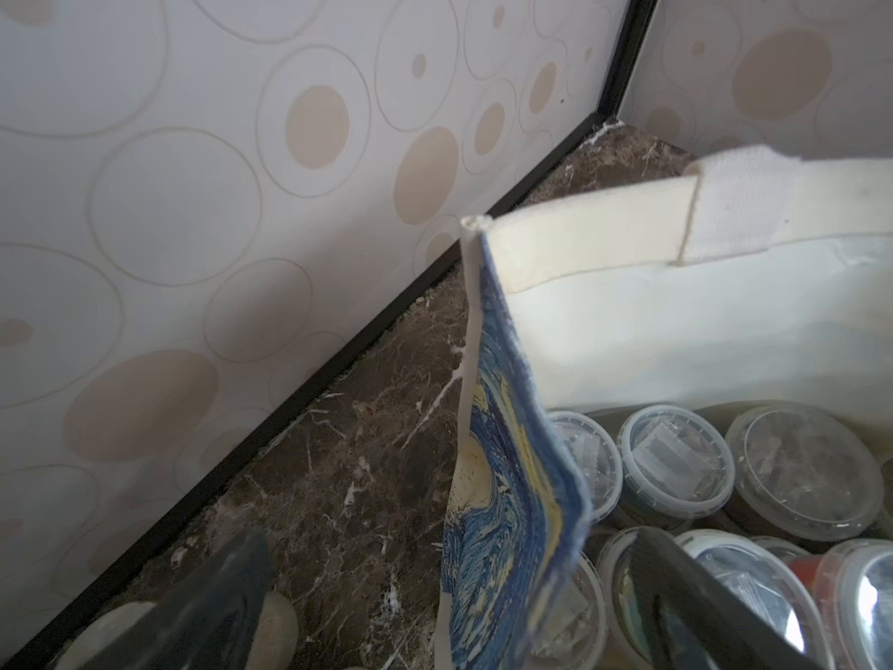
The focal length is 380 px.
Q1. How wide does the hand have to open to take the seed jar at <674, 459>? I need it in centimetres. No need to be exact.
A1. 7 centimetres

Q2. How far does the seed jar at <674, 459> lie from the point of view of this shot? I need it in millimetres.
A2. 240 millimetres

